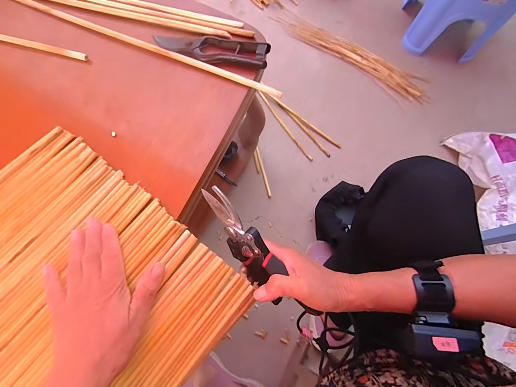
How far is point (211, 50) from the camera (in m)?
0.390
